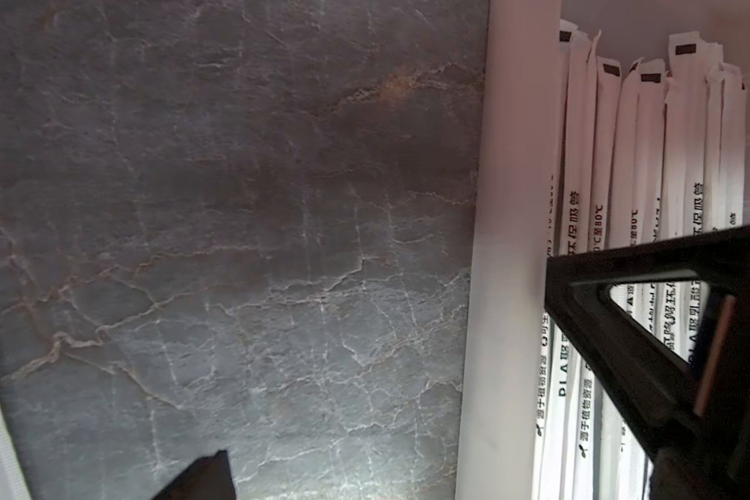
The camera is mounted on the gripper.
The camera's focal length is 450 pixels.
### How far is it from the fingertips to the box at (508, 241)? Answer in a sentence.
From the end effector fingertips to the box at (508, 241) it is 4in.

